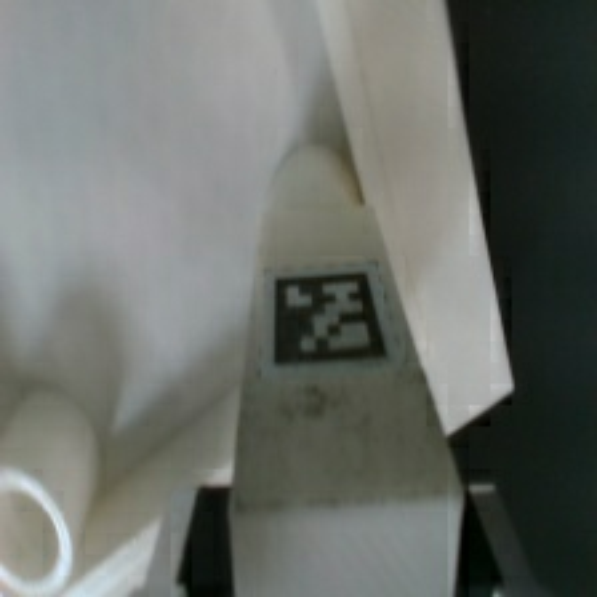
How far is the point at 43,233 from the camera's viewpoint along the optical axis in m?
0.150

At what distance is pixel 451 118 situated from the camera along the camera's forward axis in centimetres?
10.6

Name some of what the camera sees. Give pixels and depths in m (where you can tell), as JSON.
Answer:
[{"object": "held leg", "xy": [331, 361]}, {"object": "round socket", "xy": [38, 507], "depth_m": 0.158}]

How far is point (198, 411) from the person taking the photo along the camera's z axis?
0.168m

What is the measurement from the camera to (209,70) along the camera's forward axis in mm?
131

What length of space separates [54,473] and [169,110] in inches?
3.42

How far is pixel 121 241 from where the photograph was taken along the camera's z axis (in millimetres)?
149

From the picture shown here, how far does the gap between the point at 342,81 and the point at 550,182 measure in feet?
0.231

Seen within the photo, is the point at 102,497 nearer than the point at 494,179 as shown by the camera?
No

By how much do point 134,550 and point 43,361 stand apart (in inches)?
2.18

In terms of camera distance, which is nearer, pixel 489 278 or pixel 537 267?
pixel 489 278

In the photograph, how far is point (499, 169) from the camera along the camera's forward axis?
136 millimetres

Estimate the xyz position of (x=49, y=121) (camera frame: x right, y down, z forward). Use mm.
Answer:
(-83, -32, 139)

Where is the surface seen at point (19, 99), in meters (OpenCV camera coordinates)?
(-0.092, -0.036, 0.137)

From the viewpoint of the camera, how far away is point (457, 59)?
12.7 centimetres

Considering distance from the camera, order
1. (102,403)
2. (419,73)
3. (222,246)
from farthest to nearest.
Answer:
1. (102,403)
2. (222,246)
3. (419,73)

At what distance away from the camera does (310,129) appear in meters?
0.134
